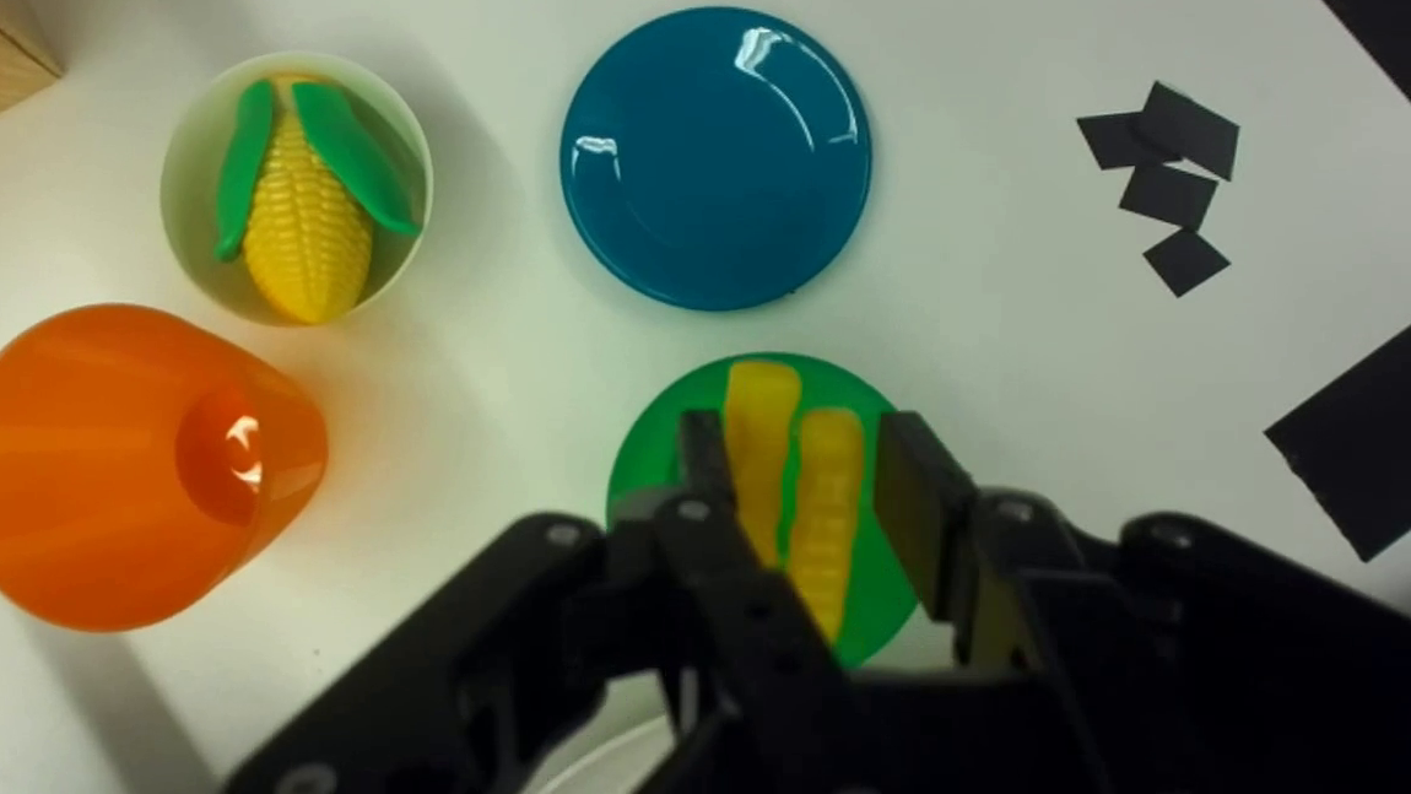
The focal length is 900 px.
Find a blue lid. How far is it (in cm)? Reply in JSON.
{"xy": [715, 139], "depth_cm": 28.5}
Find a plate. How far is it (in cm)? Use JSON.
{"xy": [879, 605], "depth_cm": 21.0}
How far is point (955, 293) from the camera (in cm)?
28.5
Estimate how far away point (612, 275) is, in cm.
28.8
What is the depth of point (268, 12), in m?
0.297
